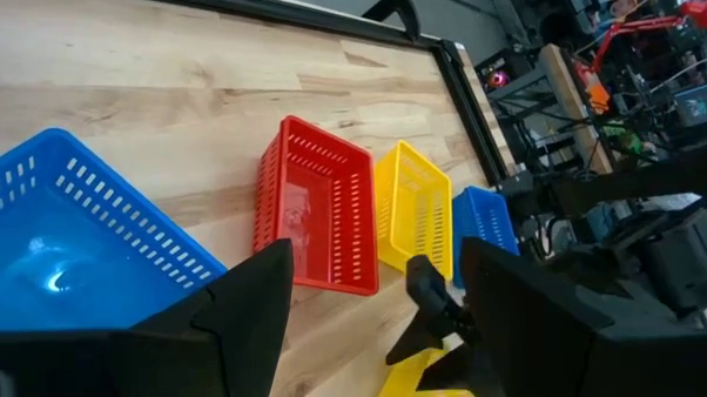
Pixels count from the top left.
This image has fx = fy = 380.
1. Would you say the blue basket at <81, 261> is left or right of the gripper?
left
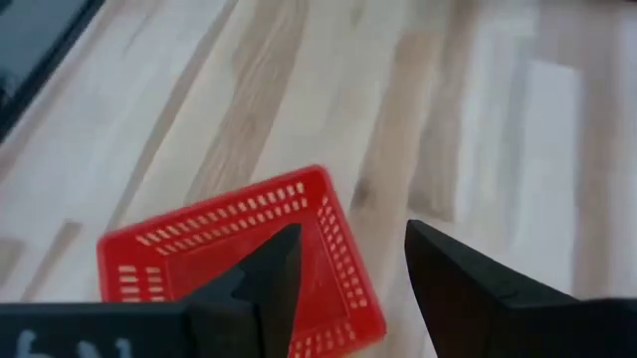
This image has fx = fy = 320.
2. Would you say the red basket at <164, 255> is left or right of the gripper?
left
